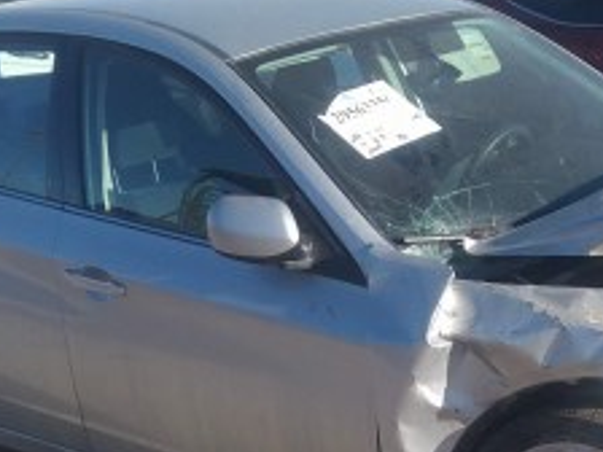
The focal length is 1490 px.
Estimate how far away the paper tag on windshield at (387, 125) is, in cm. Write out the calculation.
Opposite edges: (318, 118), (440, 131)
True size ≈ 34.7 cm
Apparent size = √((440 - 318)² + (131 - 118)²) = 123 px
Distance from the camera = focal length × true size / apparent size = 1490 × 34.7 / 123 = 420.3 cm
